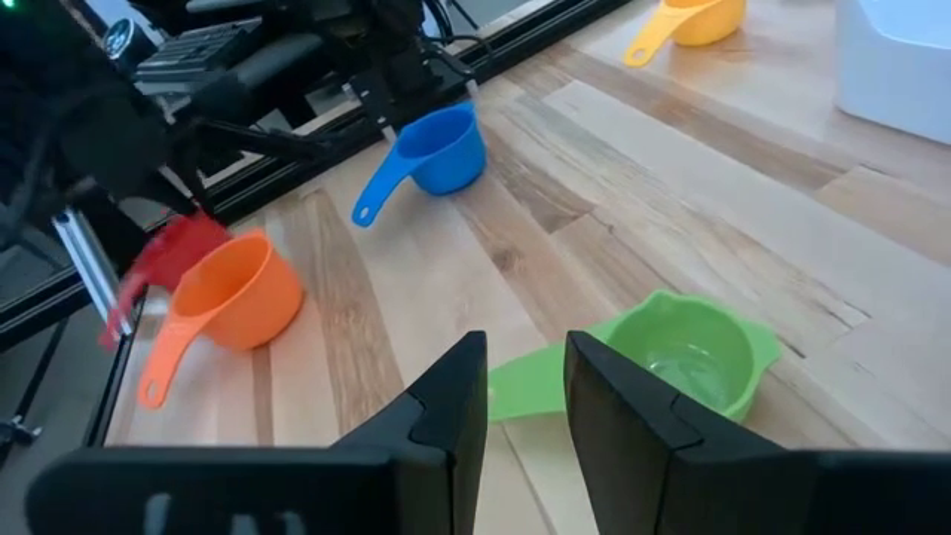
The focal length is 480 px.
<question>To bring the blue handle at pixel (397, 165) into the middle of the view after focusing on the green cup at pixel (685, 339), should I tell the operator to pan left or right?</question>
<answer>left</answer>
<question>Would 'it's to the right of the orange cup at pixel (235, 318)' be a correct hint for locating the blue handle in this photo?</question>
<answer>yes</answer>
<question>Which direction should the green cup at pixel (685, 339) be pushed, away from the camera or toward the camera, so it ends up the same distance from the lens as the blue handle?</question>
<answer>away from the camera</answer>
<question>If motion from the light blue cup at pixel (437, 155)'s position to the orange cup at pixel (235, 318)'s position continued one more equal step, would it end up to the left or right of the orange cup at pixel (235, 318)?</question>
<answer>left</answer>
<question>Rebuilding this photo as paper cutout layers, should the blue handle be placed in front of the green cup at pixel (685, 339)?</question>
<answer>no</answer>
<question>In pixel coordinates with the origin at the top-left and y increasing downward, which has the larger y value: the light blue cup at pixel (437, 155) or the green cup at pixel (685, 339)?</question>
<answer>the green cup</answer>
